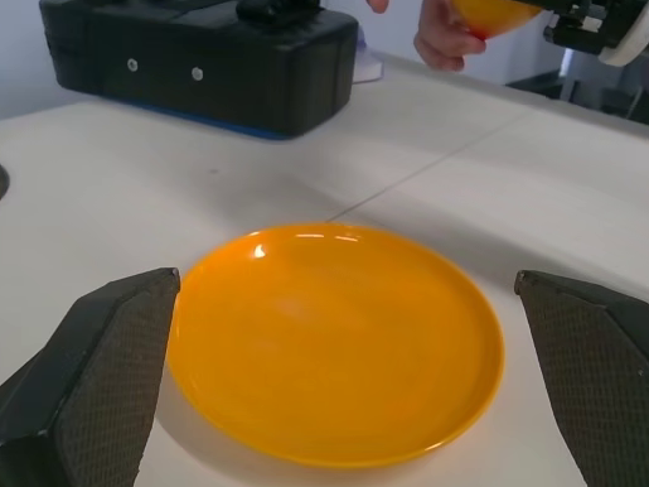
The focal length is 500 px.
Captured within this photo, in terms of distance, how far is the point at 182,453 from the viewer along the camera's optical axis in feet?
0.770

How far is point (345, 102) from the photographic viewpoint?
62.8cm

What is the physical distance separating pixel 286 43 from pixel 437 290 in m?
0.299

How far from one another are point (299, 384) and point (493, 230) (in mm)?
232

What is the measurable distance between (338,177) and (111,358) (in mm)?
425

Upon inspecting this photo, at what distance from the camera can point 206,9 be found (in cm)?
56.4

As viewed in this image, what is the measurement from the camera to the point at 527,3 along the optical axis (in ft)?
0.881

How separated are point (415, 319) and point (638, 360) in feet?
0.822

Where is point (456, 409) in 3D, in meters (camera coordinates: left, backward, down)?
(-0.068, -0.258, 0.085)

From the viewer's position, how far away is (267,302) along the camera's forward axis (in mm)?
324

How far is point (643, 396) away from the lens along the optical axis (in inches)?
2.67

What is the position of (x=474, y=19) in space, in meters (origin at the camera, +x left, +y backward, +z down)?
(-0.092, -0.309, -0.138)

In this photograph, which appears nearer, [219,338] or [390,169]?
[219,338]

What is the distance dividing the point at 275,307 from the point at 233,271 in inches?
1.59

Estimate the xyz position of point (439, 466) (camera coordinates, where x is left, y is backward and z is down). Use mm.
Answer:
(-54, -237, 105)

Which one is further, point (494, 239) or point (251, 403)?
point (494, 239)

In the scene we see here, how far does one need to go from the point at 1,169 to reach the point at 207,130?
0.206 metres

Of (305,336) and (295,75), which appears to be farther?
(295,75)

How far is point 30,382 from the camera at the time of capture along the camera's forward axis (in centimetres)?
6.1

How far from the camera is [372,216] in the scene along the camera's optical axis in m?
0.427

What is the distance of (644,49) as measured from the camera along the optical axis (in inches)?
11.00

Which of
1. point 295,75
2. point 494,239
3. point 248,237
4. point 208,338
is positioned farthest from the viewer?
point 295,75

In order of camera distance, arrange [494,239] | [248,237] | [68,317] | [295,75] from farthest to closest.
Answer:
[295,75] > [494,239] > [248,237] > [68,317]
